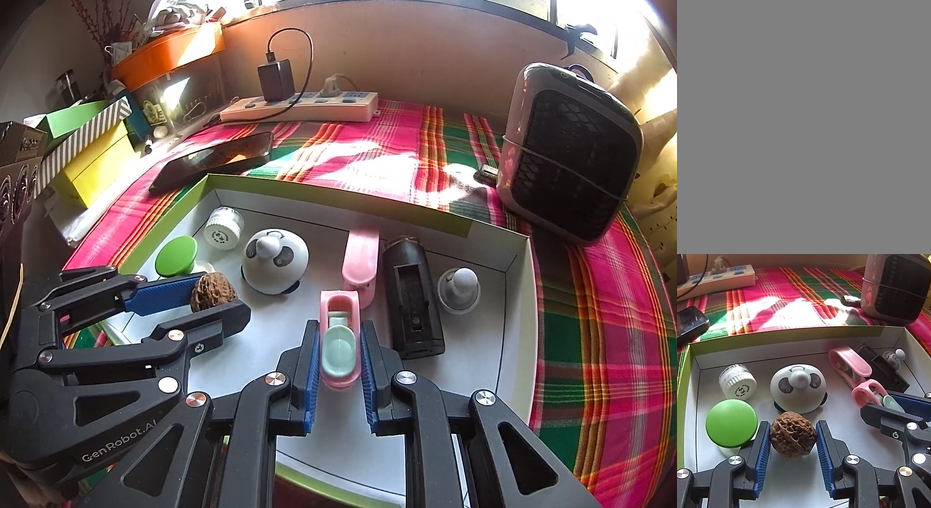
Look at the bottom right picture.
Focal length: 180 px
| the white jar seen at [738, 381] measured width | 0.026 m |
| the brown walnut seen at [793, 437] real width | 0.029 m |
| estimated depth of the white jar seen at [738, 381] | 0.126 m |
